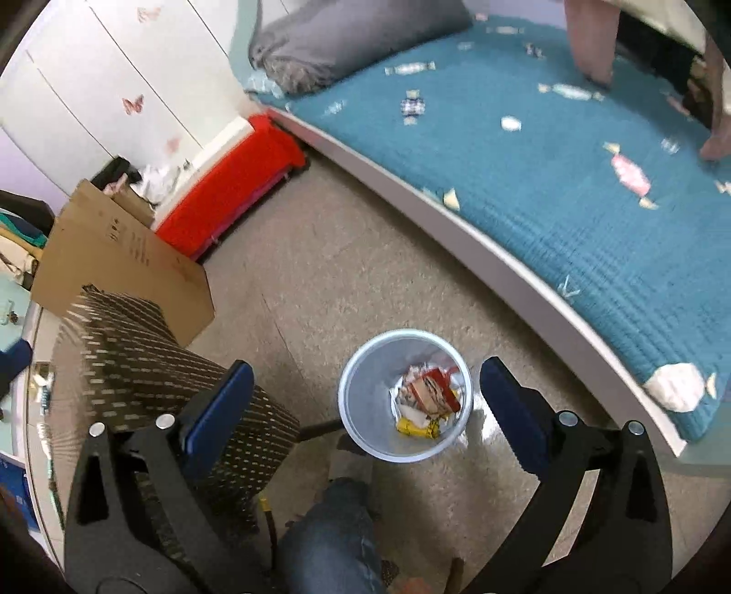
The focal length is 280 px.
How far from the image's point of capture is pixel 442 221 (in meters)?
0.47

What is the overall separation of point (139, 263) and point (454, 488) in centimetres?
125.9

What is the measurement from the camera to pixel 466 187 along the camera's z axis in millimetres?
408

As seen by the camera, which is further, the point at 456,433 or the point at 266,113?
the point at 266,113

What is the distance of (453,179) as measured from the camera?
42.5 centimetres

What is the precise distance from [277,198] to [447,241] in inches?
41.83

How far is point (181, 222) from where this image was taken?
42.90 inches

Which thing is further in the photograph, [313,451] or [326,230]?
[326,230]

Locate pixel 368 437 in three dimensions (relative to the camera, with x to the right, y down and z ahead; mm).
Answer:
(1, 300, 482)

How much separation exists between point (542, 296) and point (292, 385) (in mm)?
775

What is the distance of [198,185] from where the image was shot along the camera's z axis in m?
1.05

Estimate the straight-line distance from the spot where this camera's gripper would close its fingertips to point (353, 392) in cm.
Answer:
45.3

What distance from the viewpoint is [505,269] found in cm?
38.0

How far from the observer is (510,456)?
54.1 cm

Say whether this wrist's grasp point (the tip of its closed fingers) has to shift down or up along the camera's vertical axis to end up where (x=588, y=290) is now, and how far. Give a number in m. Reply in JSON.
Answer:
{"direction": "up", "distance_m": 0.026}

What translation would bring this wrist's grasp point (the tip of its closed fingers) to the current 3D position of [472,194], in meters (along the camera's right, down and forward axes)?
(0.160, -0.171, 0.270)

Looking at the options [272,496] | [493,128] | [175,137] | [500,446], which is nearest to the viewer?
[493,128]

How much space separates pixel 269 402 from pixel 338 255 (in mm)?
706

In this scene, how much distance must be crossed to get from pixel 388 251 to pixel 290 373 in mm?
523

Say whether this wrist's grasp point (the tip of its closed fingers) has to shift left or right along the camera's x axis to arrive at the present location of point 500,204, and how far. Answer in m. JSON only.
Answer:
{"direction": "right", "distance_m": 0.193}

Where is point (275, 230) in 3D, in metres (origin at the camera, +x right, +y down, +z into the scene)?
(-0.417, -0.234, 1.218)

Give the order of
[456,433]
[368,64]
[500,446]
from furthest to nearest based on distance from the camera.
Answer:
[368,64]
[500,446]
[456,433]

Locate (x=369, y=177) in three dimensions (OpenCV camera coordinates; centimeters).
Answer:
(0.5, -25.1, 64.5)

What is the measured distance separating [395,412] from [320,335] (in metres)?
0.36

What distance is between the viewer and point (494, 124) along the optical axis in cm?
45.4

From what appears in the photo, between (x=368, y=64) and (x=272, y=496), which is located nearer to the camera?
(x=272, y=496)

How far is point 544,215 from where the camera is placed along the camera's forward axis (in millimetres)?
334
